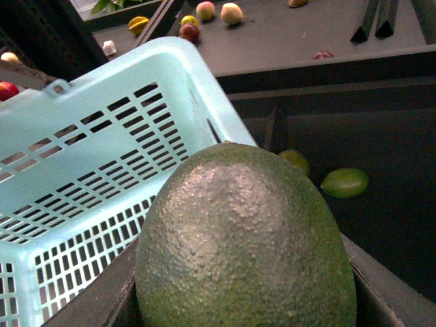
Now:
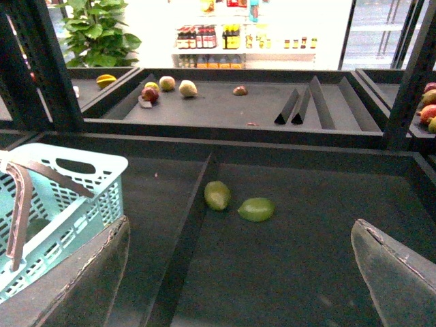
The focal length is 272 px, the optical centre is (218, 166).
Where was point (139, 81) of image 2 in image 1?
[173, 16]
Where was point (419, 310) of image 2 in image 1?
on the gripper
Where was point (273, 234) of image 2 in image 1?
[370, 216]
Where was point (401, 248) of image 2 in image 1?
on the gripper
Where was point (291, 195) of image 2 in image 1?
[388, 154]
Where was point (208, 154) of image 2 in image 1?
[271, 109]
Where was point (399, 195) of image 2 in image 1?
out of view
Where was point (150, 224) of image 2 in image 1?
hidden
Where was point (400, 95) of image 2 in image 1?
out of view
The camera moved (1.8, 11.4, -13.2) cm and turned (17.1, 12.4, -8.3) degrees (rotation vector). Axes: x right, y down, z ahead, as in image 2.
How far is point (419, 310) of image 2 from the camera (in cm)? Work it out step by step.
In image 1: it moves with the camera, so can't triangulate
Depth by eye ≈ 7.1 cm
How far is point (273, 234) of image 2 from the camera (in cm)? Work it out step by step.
In image 1: (370, 216)
Lens distortion: small
Without the rotation = (370, 216) rotated by (-17.1, -12.4, 8.3) degrees = (298, 317)
Disparity in y = 317 - 234 = 83 px
Pixels from centre = 317 - 166 = 151 px
Depth = (focal length × move down - pixels from centre × move ahead) / disparity = (272 × 11.4 - 151 × (-13.2)) / 83 = (3100.8 - (-1993.2)) / 83 = 5094 / 83 = 61.4 cm
